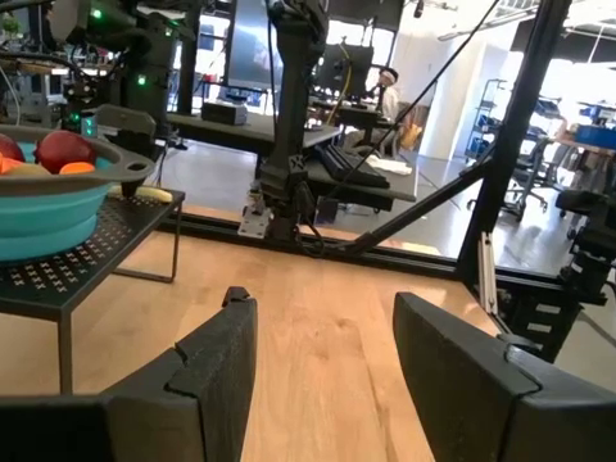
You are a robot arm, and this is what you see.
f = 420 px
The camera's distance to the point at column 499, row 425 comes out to 0.063 meters.
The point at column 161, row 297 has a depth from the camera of 0.558 meters.
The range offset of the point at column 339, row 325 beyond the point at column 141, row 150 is 0.109 meters.
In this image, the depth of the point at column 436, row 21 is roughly 4.610 meters.
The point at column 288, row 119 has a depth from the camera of 0.712 meters.
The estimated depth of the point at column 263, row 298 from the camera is 0.607 meters.
